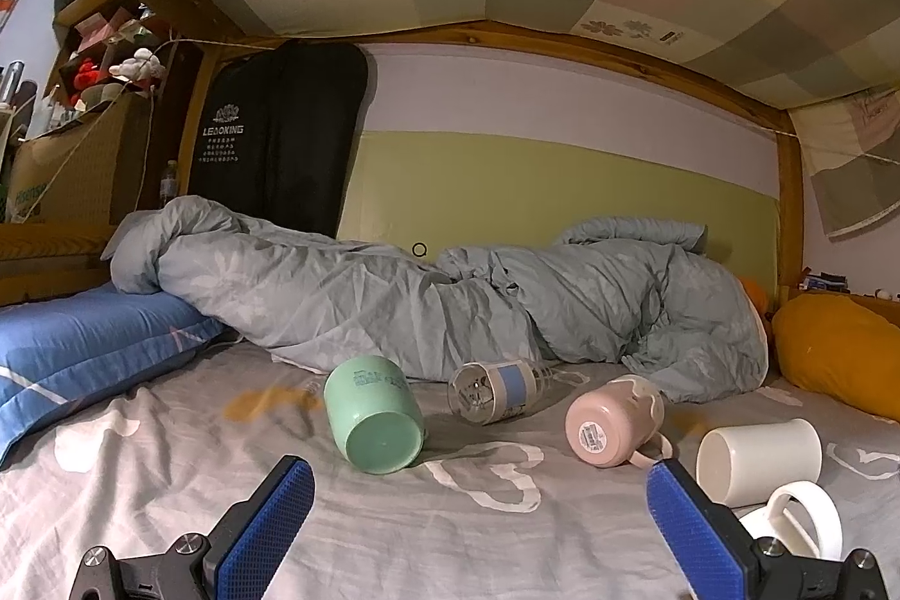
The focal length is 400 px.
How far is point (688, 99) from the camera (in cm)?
96.4
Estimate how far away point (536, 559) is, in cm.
23.3
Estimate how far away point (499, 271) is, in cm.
76.0
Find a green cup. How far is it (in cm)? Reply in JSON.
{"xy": [374, 410], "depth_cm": 31.9}
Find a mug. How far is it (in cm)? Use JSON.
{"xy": [609, 421], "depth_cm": 36.2}
